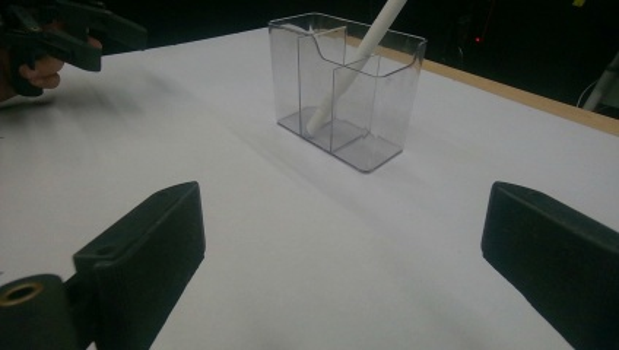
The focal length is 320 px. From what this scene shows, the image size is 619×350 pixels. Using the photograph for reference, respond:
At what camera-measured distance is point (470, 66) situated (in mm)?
1865

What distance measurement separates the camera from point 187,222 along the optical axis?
3.15 inches

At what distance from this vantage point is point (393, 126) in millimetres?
263

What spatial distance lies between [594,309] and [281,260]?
0.16 m

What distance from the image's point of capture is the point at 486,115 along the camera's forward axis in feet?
1.17

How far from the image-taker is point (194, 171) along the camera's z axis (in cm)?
27.3

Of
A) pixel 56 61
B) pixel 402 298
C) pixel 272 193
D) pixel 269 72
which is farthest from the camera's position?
pixel 269 72

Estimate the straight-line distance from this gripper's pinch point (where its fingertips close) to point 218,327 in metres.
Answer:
0.11

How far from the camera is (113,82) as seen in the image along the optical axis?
422 mm

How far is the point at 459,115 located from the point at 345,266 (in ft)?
0.82

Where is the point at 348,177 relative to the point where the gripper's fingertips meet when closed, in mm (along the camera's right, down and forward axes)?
(25, -7, 159)

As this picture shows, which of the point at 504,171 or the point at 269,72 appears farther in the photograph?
the point at 269,72

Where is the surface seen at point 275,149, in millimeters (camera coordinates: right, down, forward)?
(-32, -25, 302)

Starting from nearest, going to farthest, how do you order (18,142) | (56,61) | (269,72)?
(18,142) → (56,61) → (269,72)

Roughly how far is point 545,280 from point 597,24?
1754 millimetres

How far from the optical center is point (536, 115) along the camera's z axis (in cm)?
35.5

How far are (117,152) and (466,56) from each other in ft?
6.74

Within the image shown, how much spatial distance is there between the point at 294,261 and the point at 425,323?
8.2 centimetres

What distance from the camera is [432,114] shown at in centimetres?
36.0

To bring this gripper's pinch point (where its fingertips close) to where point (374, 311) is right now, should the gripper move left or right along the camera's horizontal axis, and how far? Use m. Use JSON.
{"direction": "right", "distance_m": 0.028}

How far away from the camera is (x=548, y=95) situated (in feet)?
5.00

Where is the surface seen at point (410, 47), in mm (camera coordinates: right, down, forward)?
(81, -102, 250)

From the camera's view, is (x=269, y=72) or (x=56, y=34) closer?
(x=56, y=34)

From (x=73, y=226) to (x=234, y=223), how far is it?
0.369 ft

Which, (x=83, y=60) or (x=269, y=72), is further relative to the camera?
(x=269, y=72)

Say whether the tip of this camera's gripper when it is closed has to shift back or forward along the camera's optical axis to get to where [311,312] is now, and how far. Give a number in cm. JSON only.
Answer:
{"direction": "forward", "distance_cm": 6.2}

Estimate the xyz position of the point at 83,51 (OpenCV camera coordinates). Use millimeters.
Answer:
(-200, -111, 280)
